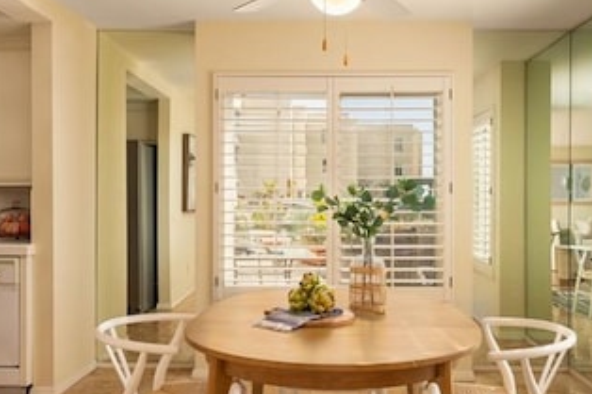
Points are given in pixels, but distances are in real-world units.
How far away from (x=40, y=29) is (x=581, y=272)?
402 centimetres

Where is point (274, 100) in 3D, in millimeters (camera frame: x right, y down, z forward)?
(-140, -658, 4487)

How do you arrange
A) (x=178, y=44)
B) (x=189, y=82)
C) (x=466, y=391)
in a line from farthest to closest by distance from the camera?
1. (x=189, y=82)
2. (x=178, y=44)
3. (x=466, y=391)

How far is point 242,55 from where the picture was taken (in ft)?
14.9

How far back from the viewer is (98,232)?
5.09 m

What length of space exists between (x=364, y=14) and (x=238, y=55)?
3.01ft

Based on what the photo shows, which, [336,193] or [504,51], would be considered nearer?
[336,193]

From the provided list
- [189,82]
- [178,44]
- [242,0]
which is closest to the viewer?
[242,0]

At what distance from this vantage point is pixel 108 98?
517 centimetres

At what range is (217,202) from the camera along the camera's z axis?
448 centimetres

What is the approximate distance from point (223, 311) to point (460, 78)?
264 cm

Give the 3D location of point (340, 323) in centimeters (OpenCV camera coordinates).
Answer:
(17, 47, 232)

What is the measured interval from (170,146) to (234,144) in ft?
9.39

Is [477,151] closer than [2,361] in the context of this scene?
No

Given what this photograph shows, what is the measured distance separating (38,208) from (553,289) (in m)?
3.83

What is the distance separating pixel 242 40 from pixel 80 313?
227cm

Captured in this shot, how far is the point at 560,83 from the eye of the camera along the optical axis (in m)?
4.92

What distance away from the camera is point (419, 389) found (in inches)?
104

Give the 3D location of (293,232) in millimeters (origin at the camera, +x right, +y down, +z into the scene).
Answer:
(-12, 255, 4460)

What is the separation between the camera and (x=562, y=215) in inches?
191

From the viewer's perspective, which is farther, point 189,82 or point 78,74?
point 189,82

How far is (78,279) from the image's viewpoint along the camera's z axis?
15.3 ft

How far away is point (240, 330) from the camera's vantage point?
2.19 metres
